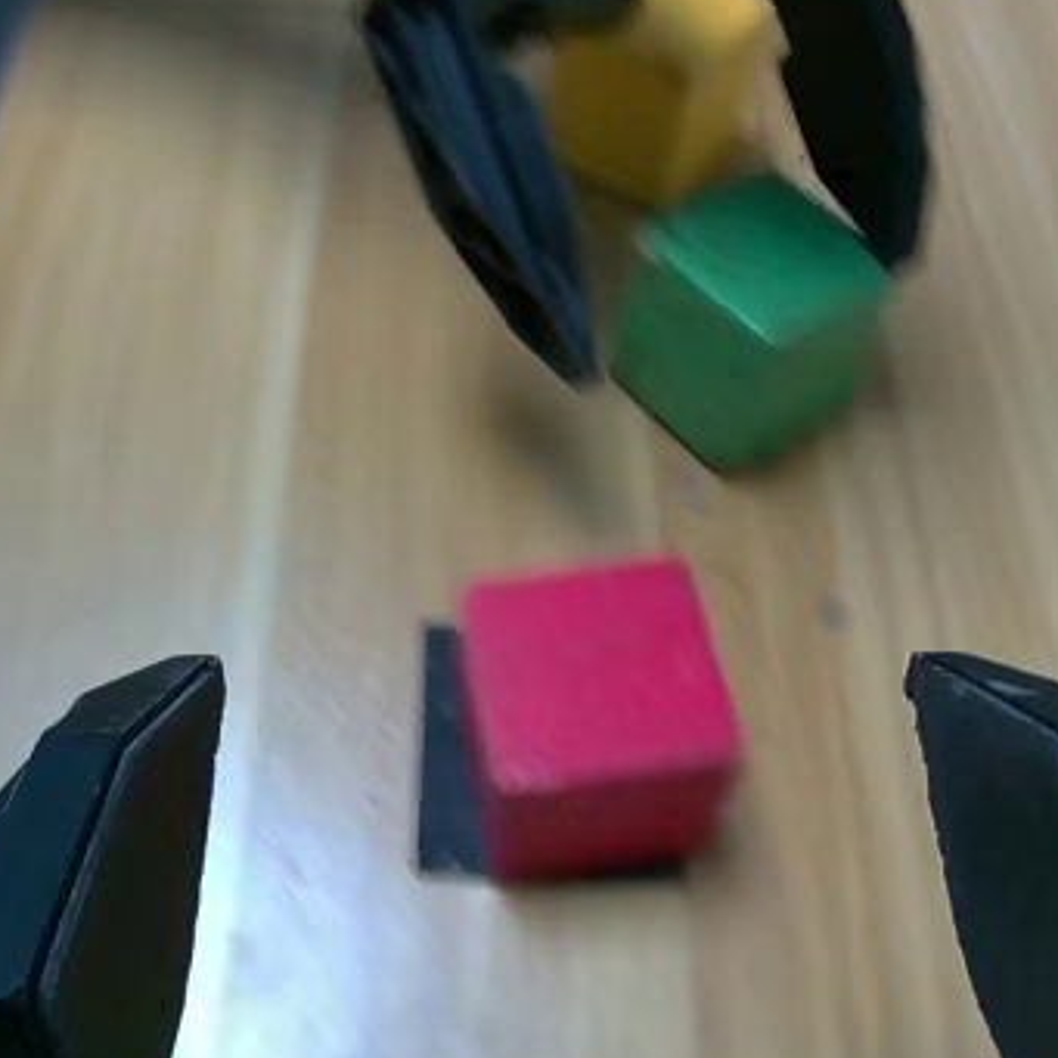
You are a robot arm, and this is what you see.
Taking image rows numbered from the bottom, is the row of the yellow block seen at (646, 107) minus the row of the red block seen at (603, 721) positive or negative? positive
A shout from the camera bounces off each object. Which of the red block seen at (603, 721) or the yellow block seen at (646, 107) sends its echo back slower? the yellow block
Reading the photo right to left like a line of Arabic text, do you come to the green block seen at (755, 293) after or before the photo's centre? before
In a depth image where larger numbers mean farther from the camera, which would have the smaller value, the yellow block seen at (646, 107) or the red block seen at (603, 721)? the red block
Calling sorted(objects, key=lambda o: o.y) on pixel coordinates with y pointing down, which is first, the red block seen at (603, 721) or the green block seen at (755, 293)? the green block
